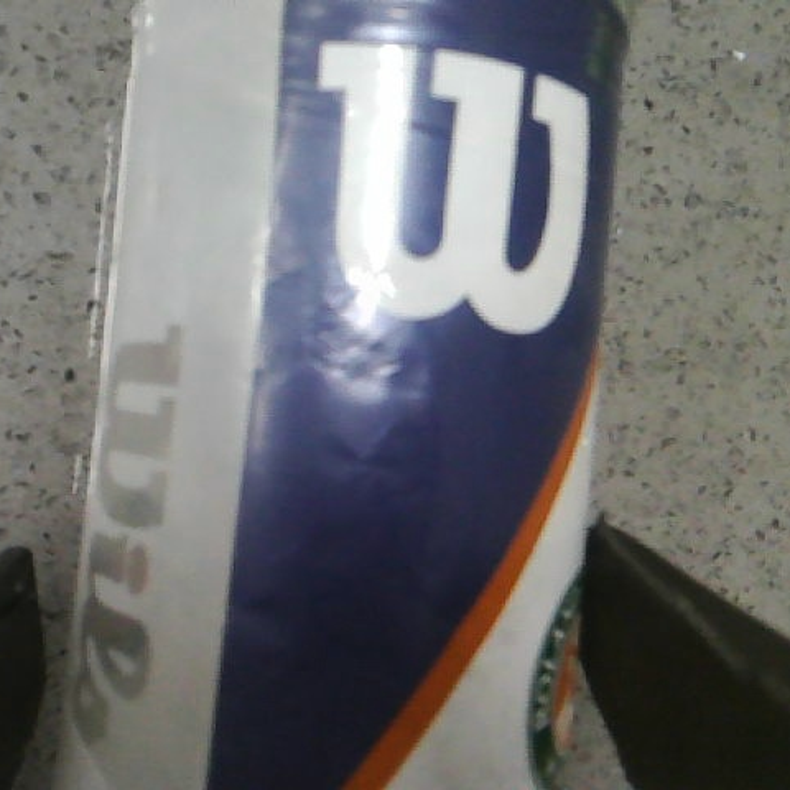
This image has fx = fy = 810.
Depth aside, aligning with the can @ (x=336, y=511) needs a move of zero centimetres to the right and three centimetres up.
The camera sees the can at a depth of eight centimetres.
